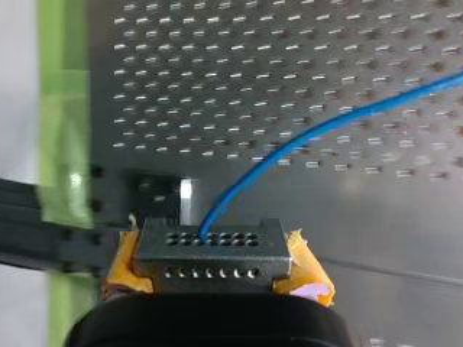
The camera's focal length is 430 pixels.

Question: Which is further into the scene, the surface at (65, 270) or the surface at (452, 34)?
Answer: The surface at (65, 270) is further.

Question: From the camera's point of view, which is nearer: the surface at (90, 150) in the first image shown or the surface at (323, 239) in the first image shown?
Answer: It looks like the surface at (323, 239) in the first image shown is nearer.

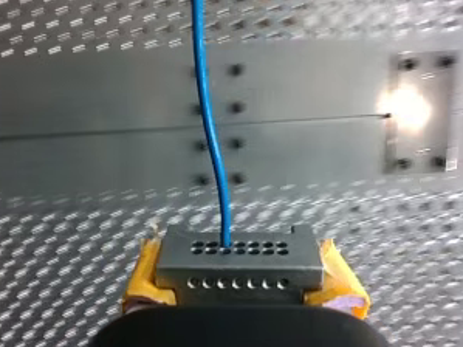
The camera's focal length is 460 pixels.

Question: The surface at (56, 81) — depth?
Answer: Around 15.5 inches.

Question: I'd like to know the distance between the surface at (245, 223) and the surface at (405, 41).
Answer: Approximately 7.9 inches.

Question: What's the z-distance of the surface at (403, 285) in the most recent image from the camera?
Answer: Somewhere near 16.5 inches.

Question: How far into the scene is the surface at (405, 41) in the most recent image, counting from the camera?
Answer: I'd say 15.1 inches.

